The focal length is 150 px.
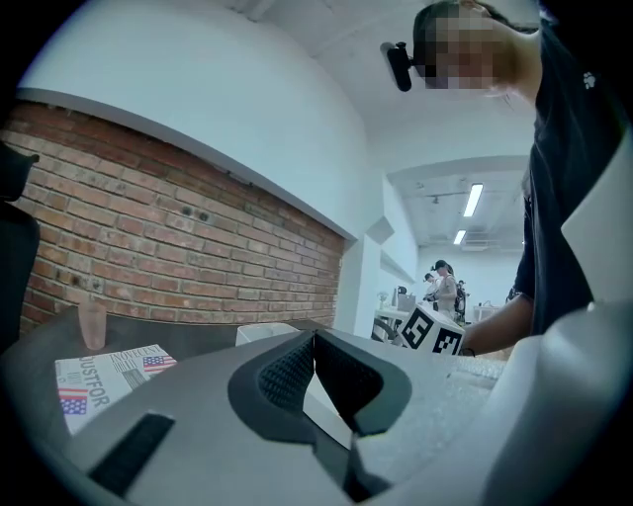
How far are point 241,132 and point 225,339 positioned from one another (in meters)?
0.840

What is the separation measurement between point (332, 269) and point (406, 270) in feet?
9.172

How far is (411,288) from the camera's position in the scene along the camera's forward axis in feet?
14.545

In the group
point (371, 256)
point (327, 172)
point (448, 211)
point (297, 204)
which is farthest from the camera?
point (448, 211)

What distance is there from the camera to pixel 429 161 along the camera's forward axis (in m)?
1.048

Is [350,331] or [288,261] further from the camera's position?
[350,331]

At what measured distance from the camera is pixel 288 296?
86.9 centimetres

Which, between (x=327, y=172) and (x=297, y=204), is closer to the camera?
(x=297, y=204)

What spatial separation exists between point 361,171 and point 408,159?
1.637 feet

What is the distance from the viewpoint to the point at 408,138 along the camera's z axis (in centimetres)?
120.1

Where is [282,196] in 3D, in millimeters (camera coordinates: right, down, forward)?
(-171, -305, 743)

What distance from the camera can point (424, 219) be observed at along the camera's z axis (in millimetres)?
3600

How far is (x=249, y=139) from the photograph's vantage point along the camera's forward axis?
528 mm

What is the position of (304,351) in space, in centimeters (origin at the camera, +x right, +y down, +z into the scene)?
(-0.7, 6.2, 8.5)

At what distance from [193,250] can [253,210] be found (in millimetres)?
340

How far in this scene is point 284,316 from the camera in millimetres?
841

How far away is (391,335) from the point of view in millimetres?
1666

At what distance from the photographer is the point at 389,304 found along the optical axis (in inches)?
93.91

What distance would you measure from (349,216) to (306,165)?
1.754 feet

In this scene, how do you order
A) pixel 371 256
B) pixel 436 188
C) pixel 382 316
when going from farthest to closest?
pixel 436 188, pixel 382 316, pixel 371 256

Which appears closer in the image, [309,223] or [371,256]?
[309,223]

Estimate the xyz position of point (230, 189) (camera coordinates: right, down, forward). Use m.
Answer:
(-0.395, -0.305, 0.615)

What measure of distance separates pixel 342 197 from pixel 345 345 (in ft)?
3.689
